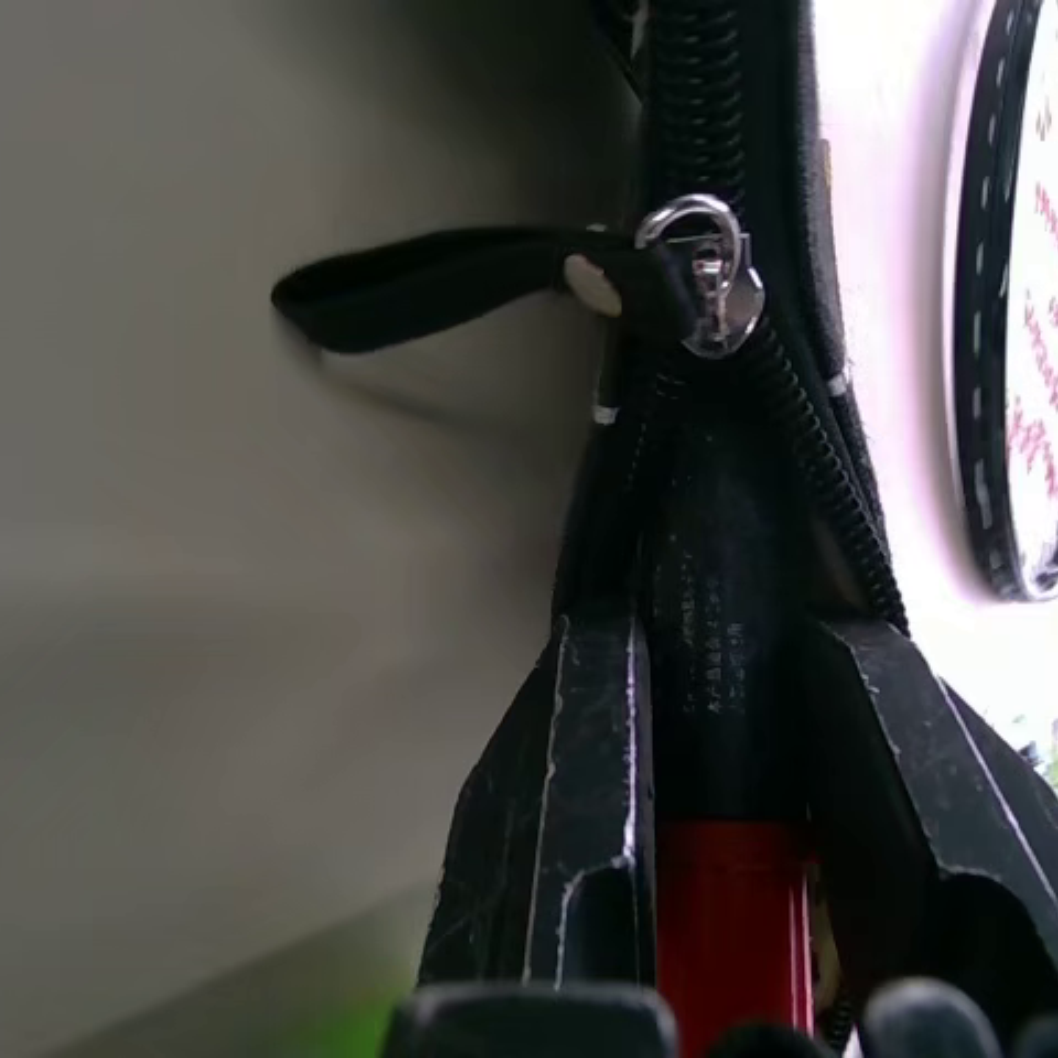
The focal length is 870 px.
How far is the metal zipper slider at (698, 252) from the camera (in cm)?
8.3
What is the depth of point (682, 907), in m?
0.08
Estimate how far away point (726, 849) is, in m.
0.08
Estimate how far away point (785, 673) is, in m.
0.09
